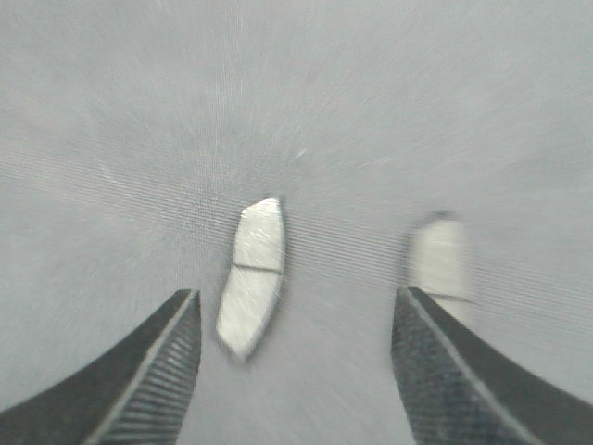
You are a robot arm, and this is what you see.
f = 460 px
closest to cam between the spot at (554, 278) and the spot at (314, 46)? the spot at (554, 278)
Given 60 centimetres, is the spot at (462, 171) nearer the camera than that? yep
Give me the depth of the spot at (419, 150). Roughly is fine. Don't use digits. thirty-three centimetres
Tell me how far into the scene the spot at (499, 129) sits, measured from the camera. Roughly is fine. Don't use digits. thirty-three centimetres
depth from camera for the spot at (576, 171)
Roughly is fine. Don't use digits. thirty-one centimetres
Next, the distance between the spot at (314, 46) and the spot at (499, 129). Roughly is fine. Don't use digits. fifteen centimetres
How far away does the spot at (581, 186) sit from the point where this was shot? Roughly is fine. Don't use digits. thirty-one centimetres
